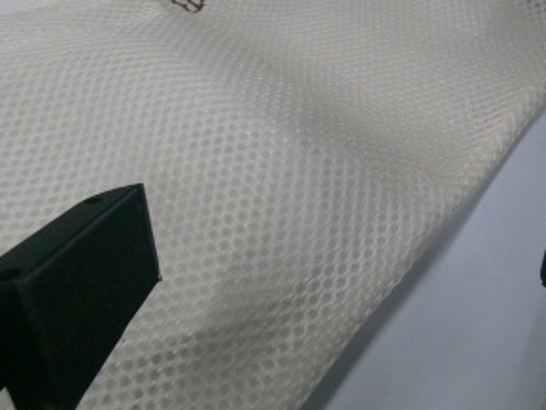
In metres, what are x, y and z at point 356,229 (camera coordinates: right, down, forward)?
(0.029, 0.008, 0.138)

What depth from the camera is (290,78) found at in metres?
0.182

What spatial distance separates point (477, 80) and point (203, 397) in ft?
0.567

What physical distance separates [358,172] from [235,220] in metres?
0.047

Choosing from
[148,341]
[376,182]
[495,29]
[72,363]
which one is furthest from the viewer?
[495,29]

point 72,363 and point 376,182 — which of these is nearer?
point 72,363

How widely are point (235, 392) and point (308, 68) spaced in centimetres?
13.9

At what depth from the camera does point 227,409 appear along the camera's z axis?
0.119m

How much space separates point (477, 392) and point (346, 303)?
0.162ft

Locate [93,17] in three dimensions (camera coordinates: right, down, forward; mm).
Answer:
(-86, -91, 211)

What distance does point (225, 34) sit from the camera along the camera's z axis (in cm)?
20.2

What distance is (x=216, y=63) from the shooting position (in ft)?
0.595

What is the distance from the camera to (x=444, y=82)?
183 mm

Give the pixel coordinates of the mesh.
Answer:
(280, 174)

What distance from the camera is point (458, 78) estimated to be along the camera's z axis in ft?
0.601

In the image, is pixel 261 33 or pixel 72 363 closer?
pixel 72 363

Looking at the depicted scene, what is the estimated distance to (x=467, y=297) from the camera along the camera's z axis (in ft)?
0.443

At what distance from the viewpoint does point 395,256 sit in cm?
13.4
